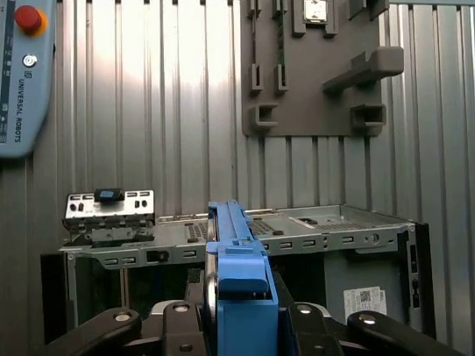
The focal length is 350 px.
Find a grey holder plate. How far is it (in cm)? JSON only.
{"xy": [314, 71], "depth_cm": 49.9}
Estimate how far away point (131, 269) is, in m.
0.45
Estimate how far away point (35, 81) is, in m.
0.43
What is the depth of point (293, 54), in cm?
49.6
